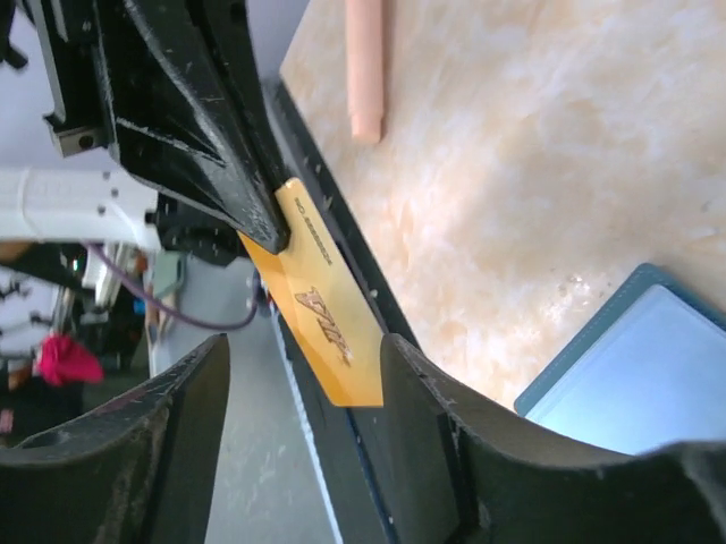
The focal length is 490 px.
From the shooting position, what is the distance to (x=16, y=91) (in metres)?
0.59

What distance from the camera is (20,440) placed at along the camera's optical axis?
2.45 metres

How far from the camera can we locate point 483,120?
1.109 ft

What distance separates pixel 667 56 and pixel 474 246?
0.14m

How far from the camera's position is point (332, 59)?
52.4cm

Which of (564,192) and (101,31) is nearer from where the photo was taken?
(101,31)

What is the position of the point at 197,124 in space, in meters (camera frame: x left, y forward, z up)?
(0.059, 0.169, 0.052)

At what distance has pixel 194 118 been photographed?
16.9 cm

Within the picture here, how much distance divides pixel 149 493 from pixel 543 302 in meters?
0.25

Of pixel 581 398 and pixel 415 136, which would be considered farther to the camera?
pixel 415 136

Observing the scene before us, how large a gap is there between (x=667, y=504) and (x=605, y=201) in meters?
0.25

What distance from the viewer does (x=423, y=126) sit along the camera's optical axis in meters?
0.39

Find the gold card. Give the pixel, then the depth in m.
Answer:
[324, 319], 0.181 m

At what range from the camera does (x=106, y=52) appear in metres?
0.16

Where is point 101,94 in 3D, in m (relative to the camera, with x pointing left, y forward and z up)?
(0.098, 0.175, 0.067)

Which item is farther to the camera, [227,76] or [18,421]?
[18,421]

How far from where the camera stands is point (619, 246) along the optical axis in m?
0.25

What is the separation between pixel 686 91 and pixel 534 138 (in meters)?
0.08
